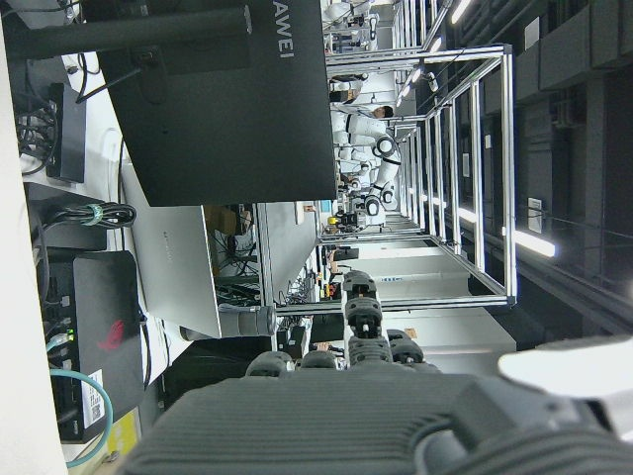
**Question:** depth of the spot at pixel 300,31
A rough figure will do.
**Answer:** 58 cm

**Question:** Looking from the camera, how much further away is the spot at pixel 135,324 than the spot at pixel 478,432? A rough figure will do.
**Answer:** 72 cm

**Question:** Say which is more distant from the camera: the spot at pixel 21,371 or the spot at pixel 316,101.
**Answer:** The spot at pixel 316,101

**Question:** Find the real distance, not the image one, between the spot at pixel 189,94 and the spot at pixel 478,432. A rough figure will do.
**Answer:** 66 cm

